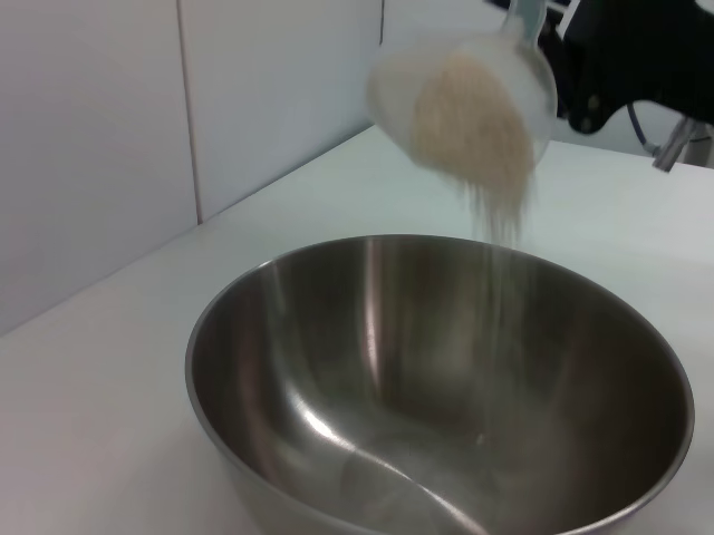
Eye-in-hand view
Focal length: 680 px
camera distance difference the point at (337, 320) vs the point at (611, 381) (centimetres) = 6.3
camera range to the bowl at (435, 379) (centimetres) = 40.9
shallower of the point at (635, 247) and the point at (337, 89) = point at (635, 247)
